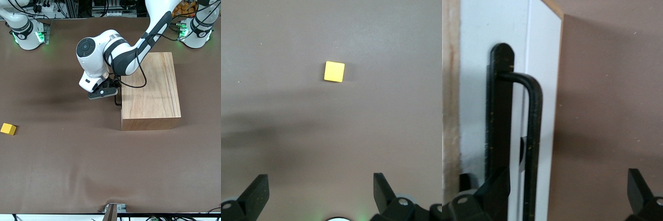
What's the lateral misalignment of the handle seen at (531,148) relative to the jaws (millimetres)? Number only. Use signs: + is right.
-25

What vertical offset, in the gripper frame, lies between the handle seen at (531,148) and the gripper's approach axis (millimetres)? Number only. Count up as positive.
33

